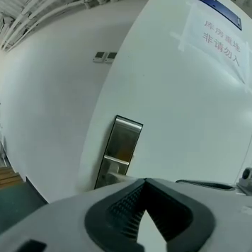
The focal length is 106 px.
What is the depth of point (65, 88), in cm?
72.8
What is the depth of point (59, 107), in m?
0.734
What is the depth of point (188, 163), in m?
0.287
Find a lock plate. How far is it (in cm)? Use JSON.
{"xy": [118, 150], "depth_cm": 24.8}
